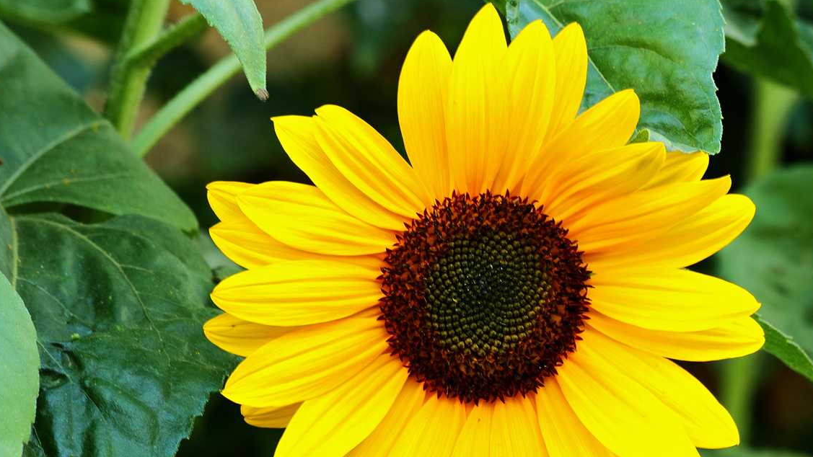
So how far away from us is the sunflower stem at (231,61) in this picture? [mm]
452mm
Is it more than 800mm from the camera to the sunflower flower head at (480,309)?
No
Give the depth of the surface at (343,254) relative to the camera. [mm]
390mm
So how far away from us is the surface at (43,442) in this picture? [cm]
37.3cm
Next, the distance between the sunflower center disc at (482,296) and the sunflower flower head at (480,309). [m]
0.003m
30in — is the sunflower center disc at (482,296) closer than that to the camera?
Yes
